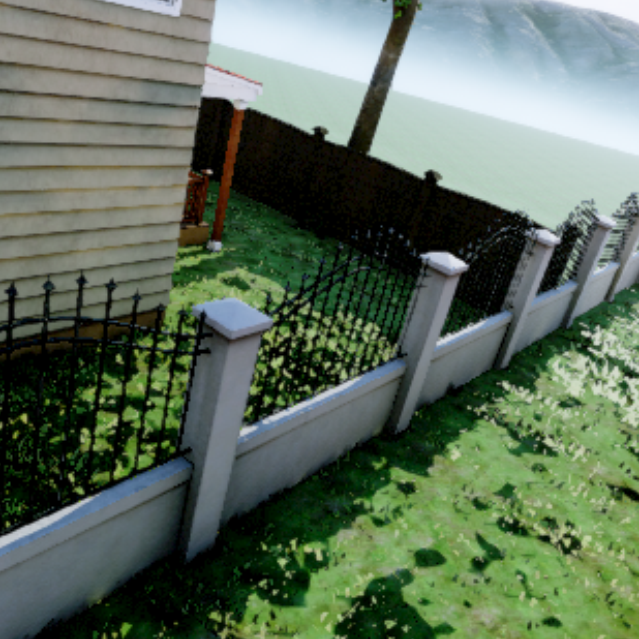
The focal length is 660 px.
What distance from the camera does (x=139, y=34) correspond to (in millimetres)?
7253

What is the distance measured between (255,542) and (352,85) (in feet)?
188

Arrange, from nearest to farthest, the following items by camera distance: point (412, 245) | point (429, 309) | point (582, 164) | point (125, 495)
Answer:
point (125, 495)
point (429, 309)
point (412, 245)
point (582, 164)

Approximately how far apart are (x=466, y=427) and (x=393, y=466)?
167 cm

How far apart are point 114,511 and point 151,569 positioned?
40.7 inches

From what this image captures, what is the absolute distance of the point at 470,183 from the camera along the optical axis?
28.0m

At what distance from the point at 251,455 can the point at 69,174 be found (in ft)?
12.2

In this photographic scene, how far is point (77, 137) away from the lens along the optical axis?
724 cm

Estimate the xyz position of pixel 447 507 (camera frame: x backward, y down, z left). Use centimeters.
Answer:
(-728, 209, -145)

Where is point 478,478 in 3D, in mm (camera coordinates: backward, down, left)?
(-7915, 1931, -1953)

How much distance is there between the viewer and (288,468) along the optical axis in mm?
6778

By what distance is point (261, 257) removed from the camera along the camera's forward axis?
13045 millimetres

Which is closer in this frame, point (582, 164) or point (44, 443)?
point (44, 443)

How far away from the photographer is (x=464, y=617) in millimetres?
5912

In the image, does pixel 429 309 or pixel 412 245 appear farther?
pixel 412 245

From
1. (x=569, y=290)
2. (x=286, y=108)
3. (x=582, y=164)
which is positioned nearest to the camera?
(x=569, y=290)

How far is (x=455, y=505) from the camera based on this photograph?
7347 mm

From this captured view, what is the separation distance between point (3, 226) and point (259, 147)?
9.83 m

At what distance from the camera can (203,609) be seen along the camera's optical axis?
5.42 meters

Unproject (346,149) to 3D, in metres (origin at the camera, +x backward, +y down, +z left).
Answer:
(-14.61, -3.75, -0.64)

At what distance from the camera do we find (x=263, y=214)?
51.6 ft

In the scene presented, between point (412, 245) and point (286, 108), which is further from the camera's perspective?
point (286, 108)

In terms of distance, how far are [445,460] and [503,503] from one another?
2.90ft
